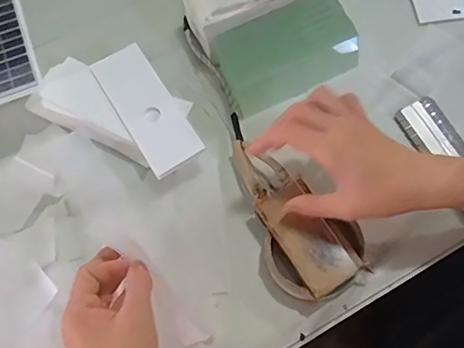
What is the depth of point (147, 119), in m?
0.47
